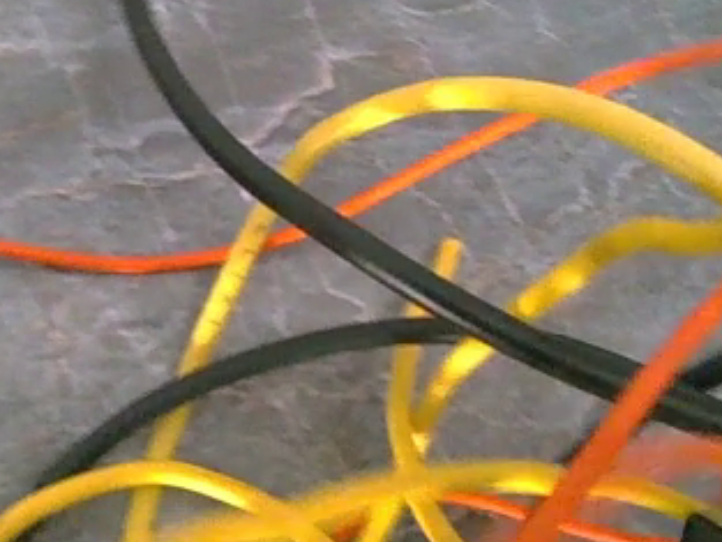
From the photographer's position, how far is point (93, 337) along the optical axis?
0.357ft

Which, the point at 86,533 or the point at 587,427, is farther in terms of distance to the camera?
the point at 587,427

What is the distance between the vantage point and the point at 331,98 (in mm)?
129

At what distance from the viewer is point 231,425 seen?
0.113m

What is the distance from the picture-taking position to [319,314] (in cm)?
12.1

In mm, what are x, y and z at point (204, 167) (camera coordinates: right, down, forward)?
(-21, -14, 119)

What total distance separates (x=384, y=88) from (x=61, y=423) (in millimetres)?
65

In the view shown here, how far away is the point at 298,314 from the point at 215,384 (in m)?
0.015

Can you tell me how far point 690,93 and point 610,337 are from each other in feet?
0.148

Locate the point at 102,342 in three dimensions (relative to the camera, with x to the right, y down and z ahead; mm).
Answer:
(-32, 9, 109)

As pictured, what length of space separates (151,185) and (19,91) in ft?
0.069

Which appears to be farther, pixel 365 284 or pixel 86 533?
pixel 365 284

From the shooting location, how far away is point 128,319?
0.364 ft

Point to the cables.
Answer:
(407, 434)

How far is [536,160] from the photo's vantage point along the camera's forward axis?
14.0 cm

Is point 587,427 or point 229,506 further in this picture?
point 587,427

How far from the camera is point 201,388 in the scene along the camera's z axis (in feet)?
0.363

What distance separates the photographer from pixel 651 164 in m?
0.148
